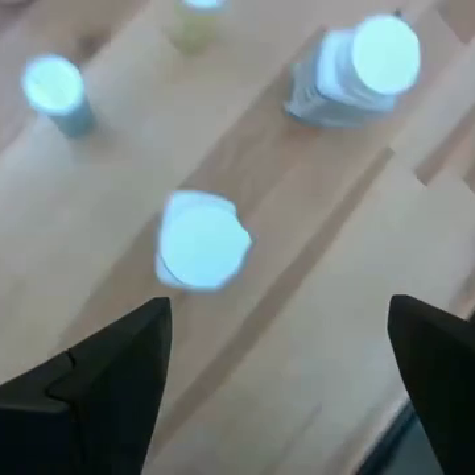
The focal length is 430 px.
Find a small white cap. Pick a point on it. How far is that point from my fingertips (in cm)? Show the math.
Where the fingertips would meet: at (280, 317), depth: about 11.0 cm
Small white cap: at (50, 79), depth: about 19.2 cm
Forward = object depth - fingertip depth = 19.2 - 11.0 = 8.2 cm
Right of the fingertips: about -9.6 cm
Down from the fingertips: about -9.3 cm
Total distance = sqrt(forward^2 + right^2 + down^2) = sqrt(8.2^2 + (-9.6)^2 + (-9.3)^2) = 15.7 cm
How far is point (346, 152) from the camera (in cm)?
29.8
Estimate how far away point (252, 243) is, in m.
0.29
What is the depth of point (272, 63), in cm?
28.1
